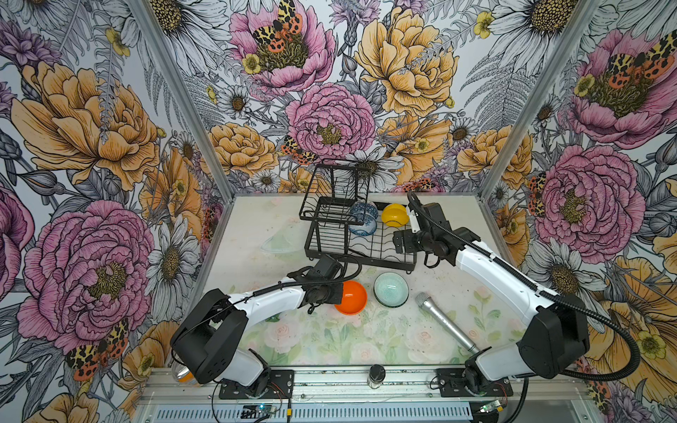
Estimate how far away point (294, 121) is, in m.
1.001
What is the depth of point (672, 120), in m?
0.557
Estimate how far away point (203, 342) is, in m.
0.442
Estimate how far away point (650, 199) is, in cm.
59.8
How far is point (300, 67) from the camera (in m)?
0.863
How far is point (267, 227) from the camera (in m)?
1.122
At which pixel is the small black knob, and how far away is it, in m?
(377, 372), 0.686 m
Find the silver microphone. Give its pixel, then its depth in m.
(424, 299), 0.874 m
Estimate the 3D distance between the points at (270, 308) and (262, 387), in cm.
28.8
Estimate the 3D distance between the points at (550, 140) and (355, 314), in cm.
85.7
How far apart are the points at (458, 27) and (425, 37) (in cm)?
9.5
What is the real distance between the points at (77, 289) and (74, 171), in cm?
24.8
